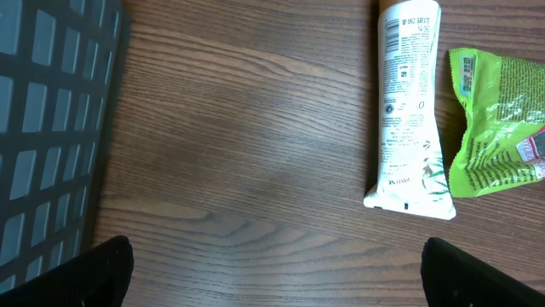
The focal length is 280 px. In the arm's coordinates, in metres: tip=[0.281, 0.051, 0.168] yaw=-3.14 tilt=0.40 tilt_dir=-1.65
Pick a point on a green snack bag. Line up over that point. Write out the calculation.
Green snack bag: at (498, 163)
Spot straight below the gripper: (267, 178)
Offset right in the picture: about 0.216 m
Offset up in the picture: about 0.019 m
Picture right, in the arm's axes = (cos(yaw), sin(yaw)) = (cos(-3.14), sin(-3.14)) = (-1.000, -0.002)
Picture up, in the arm's axes = (-sin(yaw), cos(yaw)) = (0.002, -1.000)
Move = offset right * picture right + offset up * picture up = 0.216 * (-1.000, -0.002) + 0.019 * (0.002, -1.000) = (-0.216, -0.019) m
New position = tip + move = (0.281, 0.051) + (-0.216, -0.019) = (0.065, 0.032) m
Distance to move = sqrt((-0.216)^2 + (-0.019)^2) = 0.217 m
Lined up already (within 0.02 m)? 0.217 >= 0.02, so no
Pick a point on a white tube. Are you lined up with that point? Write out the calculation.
White tube: at (410, 191)
Spot straight below the gripper: (267, 178)
Offset right in the picture: about 0.125 m
Offset up in the picture: about -0.005 m
Picture right, in the arm's axes = (cos(yaw), sin(yaw)) = (cos(-3.14), sin(-3.14)) = (-1.000, -0.002)
Picture up, in the arm's axes = (-sin(yaw), cos(yaw)) = (0.002, -1.000)
Move = offset right * picture right + offset up * picture up = 0.125 * (-1.000, -0.002) + (-0.005) * (0.002, -1.000) = (-0.125, 0.005) m
New position = tip + move = (0.281, 0.051) + (-0.125, 0.005) = (0.156, 0.056) m
Distance to move = sqrt((-0.125)^2 + 0.005^2) = 0.125 m
Lined up (within 0.02 m)? 0.125 >= 0.02, so no
